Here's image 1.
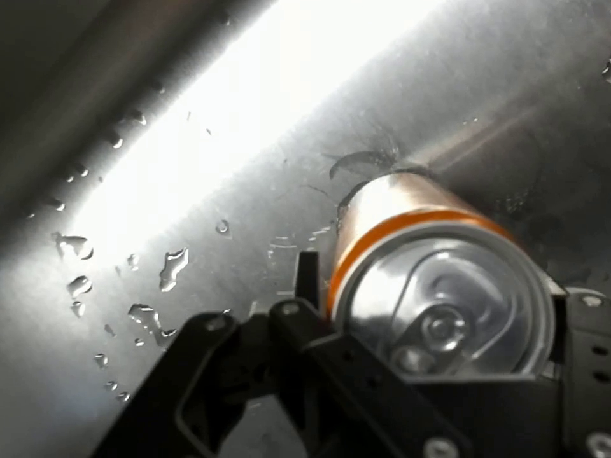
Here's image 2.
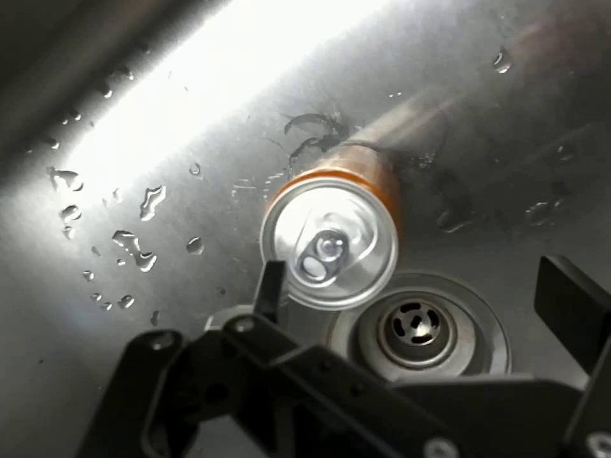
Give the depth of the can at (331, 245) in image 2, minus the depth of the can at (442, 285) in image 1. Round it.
0.06 metres

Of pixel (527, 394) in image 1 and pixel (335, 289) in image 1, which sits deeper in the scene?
Pixel (335, 289) in image 1

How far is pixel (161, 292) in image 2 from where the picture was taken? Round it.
0.32 metres

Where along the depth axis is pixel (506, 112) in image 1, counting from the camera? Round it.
0.20 metres

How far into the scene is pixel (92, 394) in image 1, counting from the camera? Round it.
0.27 metres

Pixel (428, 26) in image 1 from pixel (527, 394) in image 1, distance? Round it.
0.16 metres

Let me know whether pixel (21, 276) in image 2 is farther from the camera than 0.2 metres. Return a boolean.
True

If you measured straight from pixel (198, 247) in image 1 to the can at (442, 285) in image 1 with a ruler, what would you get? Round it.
0.16 metres

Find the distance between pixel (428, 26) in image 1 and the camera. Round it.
0.20 metres

